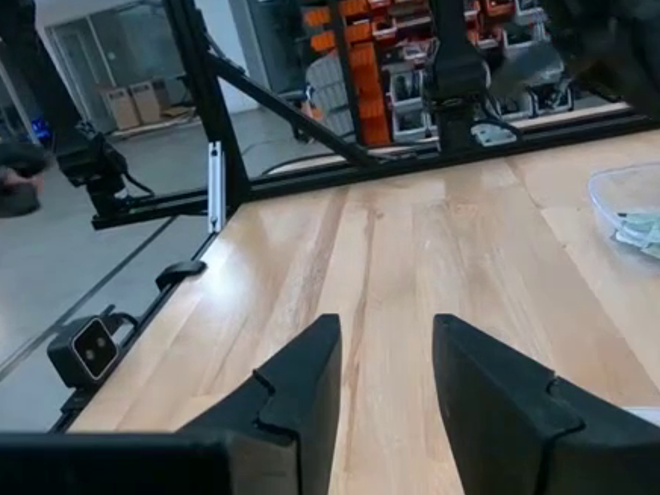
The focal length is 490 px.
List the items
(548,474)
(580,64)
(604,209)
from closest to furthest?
(548,474)
(580,64)
(604,209)

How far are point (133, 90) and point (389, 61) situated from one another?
3.137m

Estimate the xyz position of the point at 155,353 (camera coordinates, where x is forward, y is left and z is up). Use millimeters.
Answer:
(454, 162, -99)

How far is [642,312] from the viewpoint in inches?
13.71

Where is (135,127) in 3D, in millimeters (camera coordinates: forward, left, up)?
(4559, 1811, 1113)

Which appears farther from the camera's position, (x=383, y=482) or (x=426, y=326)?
(x=426, y=326)

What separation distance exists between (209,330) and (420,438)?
0.800 ft

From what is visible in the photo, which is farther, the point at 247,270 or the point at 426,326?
the point at 247,270

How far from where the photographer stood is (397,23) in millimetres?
2142

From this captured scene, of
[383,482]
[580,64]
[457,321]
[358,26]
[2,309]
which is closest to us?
[457,321]

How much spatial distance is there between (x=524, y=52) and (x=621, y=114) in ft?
1.558

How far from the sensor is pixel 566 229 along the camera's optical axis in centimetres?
48.2

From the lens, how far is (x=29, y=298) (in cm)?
277.5

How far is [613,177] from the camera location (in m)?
0.553

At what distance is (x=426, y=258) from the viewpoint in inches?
19.58

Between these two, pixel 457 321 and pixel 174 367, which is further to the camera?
pixel 174 367

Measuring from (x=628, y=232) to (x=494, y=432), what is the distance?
1.350 ft

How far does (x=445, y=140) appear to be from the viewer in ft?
2.391

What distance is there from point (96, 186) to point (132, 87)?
4214 mm

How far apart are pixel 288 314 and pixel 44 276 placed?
3.136 meters

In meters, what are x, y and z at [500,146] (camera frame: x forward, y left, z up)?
(0.714, -0.250, 0.149)

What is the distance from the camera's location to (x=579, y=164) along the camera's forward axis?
2.041 feet

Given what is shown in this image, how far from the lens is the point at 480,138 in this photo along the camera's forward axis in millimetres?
727
